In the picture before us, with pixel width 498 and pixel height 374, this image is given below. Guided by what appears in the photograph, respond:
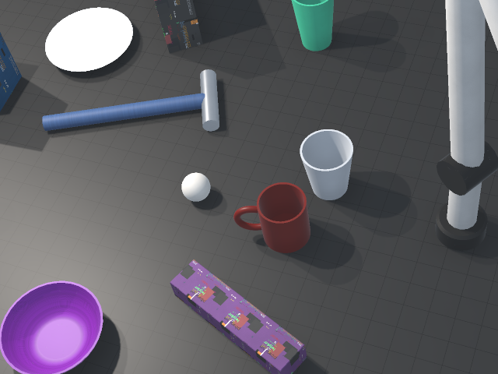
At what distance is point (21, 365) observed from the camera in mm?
1161

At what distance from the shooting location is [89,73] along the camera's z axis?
4.928ft

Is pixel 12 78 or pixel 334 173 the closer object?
pixel 334 173

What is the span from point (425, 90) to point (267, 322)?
0.481 metres

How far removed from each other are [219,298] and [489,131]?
488 mm

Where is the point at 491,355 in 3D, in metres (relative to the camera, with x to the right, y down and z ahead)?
(0.307, 0.213, 1.108)

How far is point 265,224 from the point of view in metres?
1.194

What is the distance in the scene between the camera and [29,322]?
1.212m

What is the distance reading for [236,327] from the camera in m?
1.136

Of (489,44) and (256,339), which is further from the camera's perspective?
(489,44)

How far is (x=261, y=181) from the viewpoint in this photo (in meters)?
1.317

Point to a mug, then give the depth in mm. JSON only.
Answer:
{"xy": [279, 209], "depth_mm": 1262}

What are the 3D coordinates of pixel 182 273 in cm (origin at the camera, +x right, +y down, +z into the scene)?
(-9.1, 11.8, 119.6)

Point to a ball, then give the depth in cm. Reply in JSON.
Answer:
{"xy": [195, 187], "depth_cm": 127.9}

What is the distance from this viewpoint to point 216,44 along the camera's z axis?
1.504 metres

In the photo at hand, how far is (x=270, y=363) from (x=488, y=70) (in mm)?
610

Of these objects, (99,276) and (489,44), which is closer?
(99,276)

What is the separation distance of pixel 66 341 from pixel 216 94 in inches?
18.24

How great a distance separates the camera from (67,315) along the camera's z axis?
121.9 centimetres
